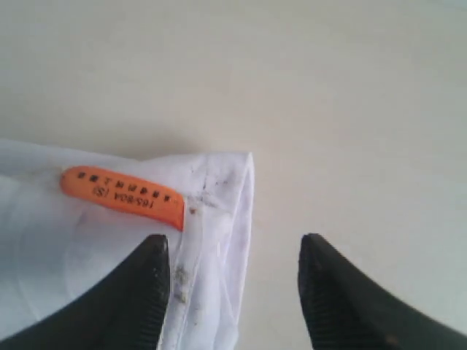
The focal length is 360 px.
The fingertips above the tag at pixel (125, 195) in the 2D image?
No.

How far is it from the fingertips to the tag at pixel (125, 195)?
The separation between the fingertips and the tag at pixel (125, 195) measures 6.1cm.

